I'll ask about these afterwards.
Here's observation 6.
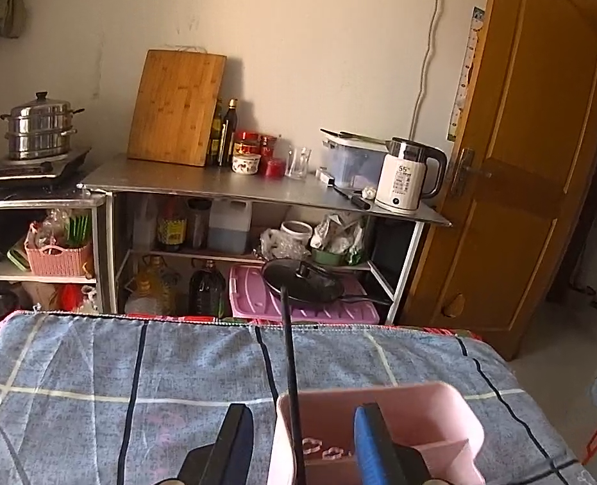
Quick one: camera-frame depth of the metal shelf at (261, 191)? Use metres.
1.25 m
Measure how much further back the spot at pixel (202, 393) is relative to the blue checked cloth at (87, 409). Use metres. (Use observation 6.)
0.06 m
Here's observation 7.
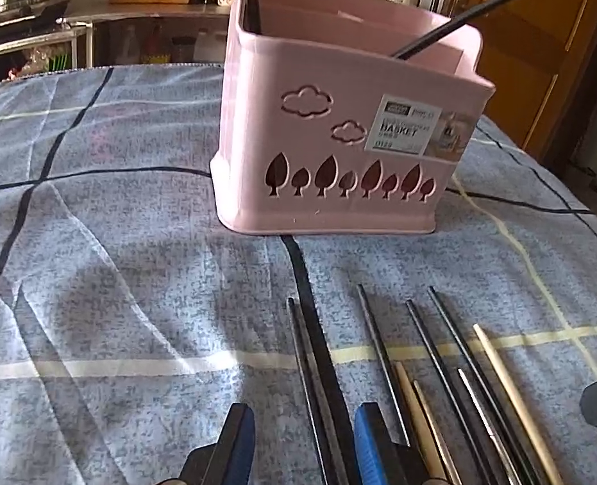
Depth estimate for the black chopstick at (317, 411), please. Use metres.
0.14 m
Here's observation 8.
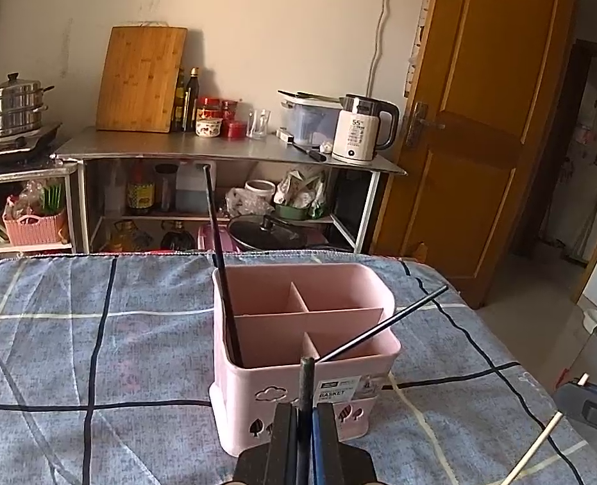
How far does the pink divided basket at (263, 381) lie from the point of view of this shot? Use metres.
0.28 m
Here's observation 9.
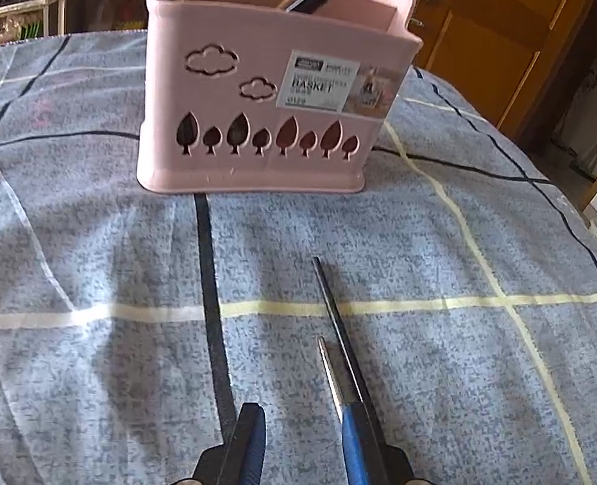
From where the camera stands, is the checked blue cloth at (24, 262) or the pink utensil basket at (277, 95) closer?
the checked blue cloth
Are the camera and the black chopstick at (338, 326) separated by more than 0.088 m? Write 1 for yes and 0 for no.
1
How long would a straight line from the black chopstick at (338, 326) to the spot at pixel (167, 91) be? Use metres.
0.14 m
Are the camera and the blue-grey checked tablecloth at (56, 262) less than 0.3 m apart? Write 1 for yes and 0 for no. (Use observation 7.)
1
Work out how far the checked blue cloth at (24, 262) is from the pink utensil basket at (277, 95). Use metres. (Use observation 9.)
0.15 m
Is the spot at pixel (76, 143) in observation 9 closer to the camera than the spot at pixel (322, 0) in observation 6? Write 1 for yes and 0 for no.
1
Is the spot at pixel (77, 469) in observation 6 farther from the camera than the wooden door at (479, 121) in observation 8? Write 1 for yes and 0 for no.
0
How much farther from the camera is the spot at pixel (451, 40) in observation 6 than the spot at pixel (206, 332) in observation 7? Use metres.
1.35 m
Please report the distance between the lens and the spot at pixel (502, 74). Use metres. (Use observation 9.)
1.45 m
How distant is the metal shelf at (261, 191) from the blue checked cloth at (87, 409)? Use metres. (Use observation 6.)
0.96 m
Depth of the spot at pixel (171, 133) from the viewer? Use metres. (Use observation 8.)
1.46 m
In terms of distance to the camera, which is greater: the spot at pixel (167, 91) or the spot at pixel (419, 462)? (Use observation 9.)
the spot at pixel (167, 91)
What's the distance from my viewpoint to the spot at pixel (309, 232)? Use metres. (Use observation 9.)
0.21 m
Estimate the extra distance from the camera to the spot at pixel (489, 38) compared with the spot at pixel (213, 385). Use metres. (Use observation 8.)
0.96 m
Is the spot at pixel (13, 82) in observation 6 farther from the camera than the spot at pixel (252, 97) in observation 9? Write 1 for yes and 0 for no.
1
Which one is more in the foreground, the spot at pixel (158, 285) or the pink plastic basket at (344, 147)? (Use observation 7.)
the spot at pixel (158, 285)
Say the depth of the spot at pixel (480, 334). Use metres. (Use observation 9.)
0.19 m
